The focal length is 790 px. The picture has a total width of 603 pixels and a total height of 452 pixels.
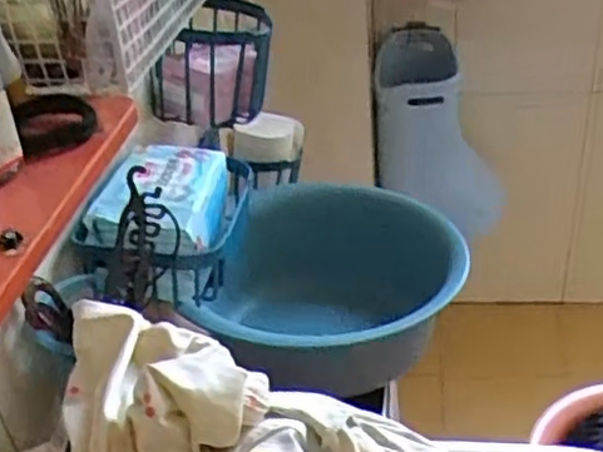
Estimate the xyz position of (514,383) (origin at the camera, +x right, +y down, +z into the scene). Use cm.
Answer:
(54.0, 39.9, 195.5)

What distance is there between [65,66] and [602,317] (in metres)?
1.75

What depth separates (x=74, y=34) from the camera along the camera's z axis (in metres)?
0.49

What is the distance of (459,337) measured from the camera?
195.4cm

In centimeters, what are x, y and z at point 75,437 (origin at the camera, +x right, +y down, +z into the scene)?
(-14.5, 13.7, 50.9)

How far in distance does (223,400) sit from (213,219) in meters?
0.24

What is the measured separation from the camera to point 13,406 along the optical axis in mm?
552

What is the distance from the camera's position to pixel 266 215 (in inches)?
38.23

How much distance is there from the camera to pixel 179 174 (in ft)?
2.31

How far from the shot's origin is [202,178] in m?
0.70

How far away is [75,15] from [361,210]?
1.744ft

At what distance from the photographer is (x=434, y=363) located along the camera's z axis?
1.94m

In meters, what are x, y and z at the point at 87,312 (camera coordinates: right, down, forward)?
(-0.147, 0.060, 0.552)

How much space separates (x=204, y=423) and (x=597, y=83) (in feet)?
4.79

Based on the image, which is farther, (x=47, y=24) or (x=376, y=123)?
(x=376, y=123)

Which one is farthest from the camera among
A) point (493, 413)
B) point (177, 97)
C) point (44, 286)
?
point (493, 413)

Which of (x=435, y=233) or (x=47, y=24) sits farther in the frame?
(x=435, y=233)

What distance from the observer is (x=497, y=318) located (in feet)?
6.49

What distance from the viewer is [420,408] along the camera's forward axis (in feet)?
6.37

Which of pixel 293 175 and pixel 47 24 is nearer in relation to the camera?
pixel 47 24

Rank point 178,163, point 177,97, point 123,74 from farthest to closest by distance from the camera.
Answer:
point 177,97
point 178,163
point 123,74

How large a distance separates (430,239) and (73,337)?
0.55m

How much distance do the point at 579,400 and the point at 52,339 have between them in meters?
0.69
